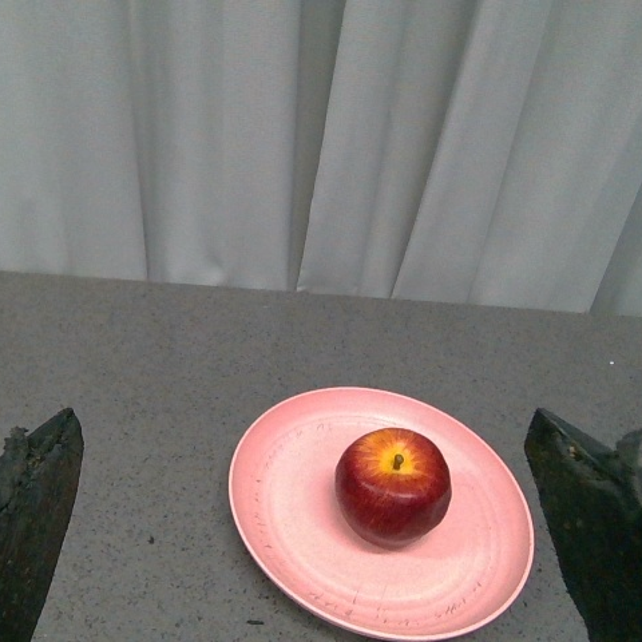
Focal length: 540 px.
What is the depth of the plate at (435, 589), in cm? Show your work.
Actual size ≈ 22.2 cm
Edge pixels: (240, 444), (522, 585)
Size in pixels = √((522 - 240)² + (585 - 444)²) = 315 px
Distance = focal length × actual size / size in pixels = 540 × 22.2 / 315 = 38.1 cm
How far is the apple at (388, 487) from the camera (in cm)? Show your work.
Actual size ≈ 8.1 cm
Edge pixels: (341, 511), (445, 459)
Size in pixels = √((445 - 341)² + (511 - 459)²) = 116 px
Distance = focal length × actual size / size in pixels = 540 × 8.1 / 116 = 37.7 cm
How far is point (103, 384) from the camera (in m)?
0.541
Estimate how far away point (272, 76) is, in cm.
56.7
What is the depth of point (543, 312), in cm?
70.6
